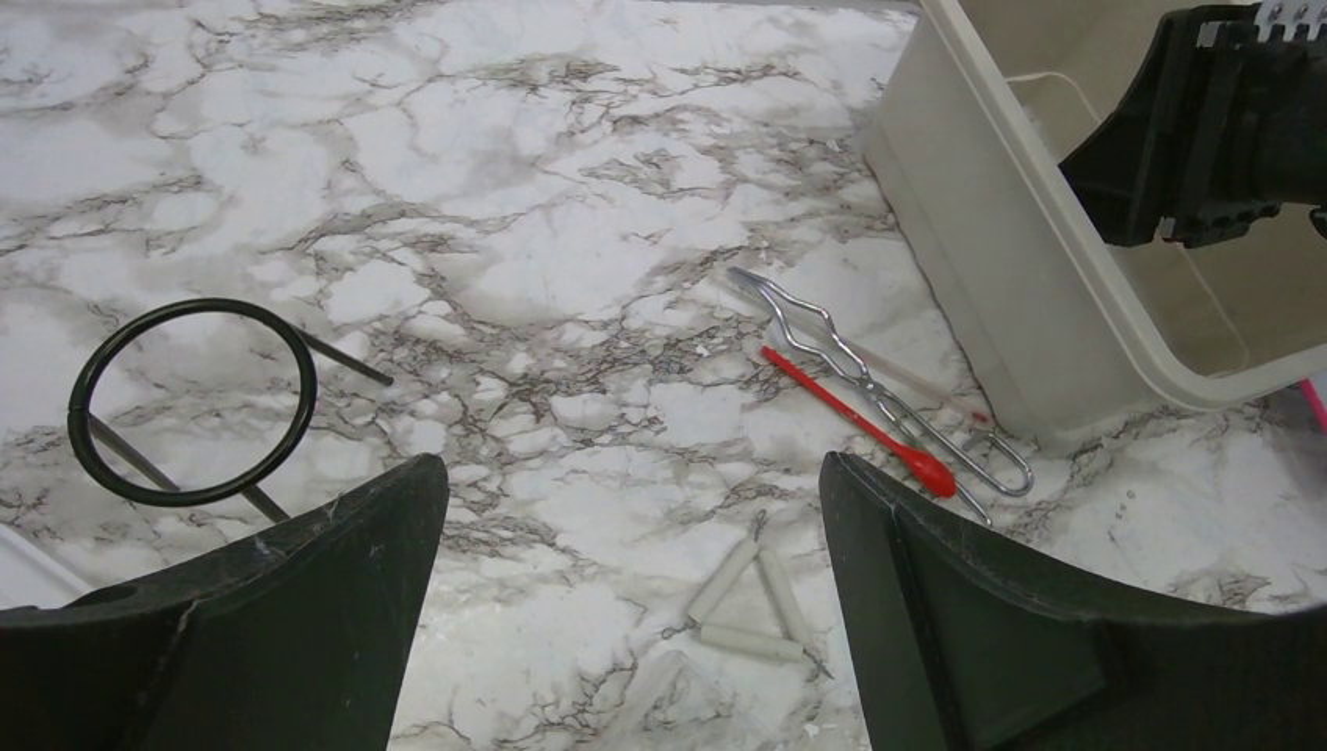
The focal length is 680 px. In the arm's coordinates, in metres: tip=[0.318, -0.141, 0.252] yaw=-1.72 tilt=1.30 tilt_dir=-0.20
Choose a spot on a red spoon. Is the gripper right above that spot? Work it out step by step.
Red spoon: pixel (924, 465)
Spot straight below the gripper: (579, 597)
Offset right in the picture ≈ 0.203 m
Offset up in the picture ≈ 0.078 m
Picture right, in the arm's axes = (cos(yaw), sin(yaw)) = (cos(-1.72), sin(-1.72)) = (-0.149, -0.989)
Picture up, in the arm's axes = (-sin(yaw), cos(yaw)) = (0.989, -0.149)
Move = offset right × picture right + offset up × picture up = 0.203 × (-0.149, -0.989) + 0.078 × (0.989, -0.149) = (0.047, -0.212) m
Goal = tip + move = (0.318, -0.141) + (0.047, -0.212) = (0.365, -0.353) m
Length of the move = √(0.047² + (-0.212)²) = 0.217 m
Lined up (within 0.02 m)? 0.217 ≥ 0.02, so no
